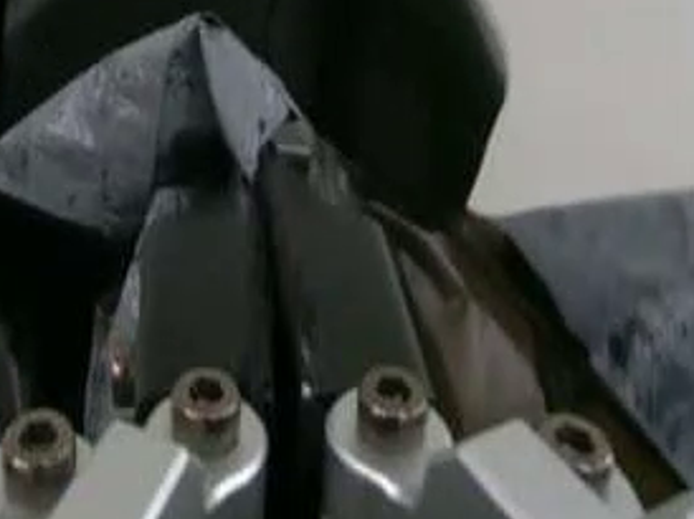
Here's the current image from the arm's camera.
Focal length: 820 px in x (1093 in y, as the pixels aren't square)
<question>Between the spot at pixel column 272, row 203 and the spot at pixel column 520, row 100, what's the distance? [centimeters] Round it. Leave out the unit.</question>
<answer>50</answer>
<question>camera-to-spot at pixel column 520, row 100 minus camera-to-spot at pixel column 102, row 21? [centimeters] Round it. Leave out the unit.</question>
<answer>24</answer>
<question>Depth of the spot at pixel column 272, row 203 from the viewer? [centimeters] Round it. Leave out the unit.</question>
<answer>13</answer>
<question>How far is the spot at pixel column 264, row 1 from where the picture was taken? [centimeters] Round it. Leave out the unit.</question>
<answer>42</answer>
